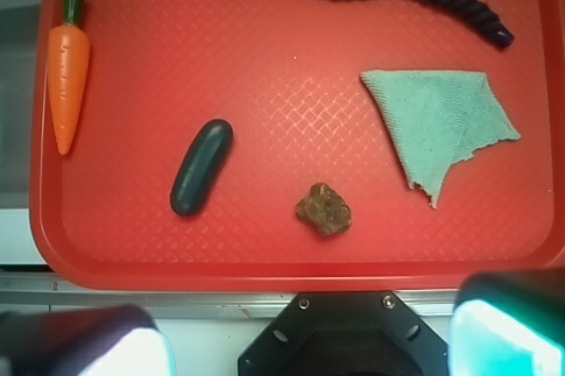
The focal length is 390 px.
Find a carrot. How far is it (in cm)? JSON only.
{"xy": [69, 69], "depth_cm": 26.6}
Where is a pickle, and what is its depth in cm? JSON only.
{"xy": [202, 167], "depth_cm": 26.7}
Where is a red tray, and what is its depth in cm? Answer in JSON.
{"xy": [311, 257], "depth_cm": 28.3}
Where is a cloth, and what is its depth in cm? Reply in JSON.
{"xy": [442, 125], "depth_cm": 28.7}
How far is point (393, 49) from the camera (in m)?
0.296
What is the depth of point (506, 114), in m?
0.297
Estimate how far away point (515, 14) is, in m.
0.304
